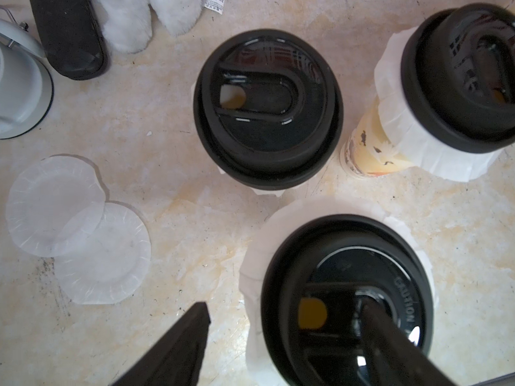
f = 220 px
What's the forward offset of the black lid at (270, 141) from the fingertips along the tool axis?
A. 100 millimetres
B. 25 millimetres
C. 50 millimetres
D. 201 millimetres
C.
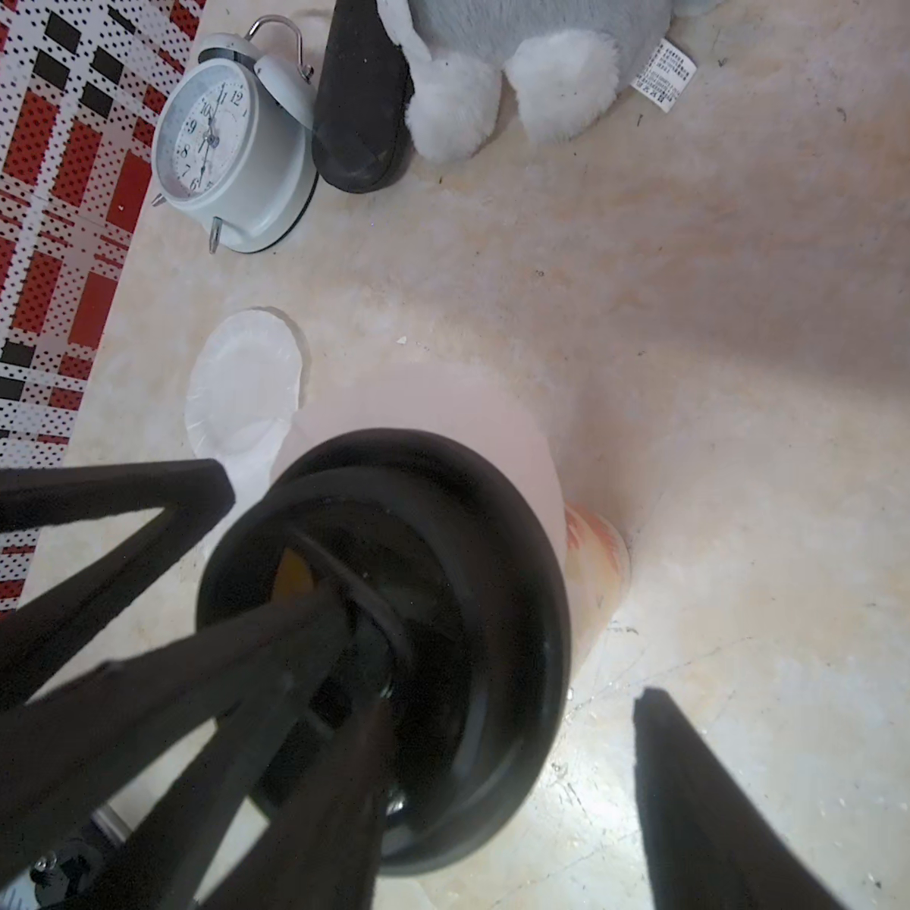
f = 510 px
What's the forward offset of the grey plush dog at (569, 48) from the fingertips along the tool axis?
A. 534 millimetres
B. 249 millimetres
B.
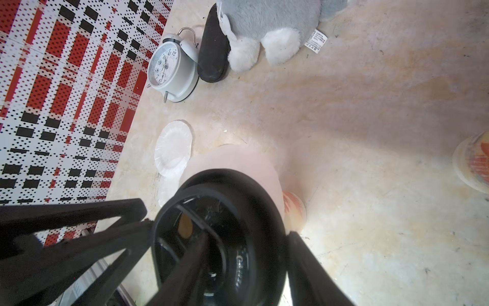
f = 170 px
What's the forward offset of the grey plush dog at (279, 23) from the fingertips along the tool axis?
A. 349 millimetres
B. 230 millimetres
B.
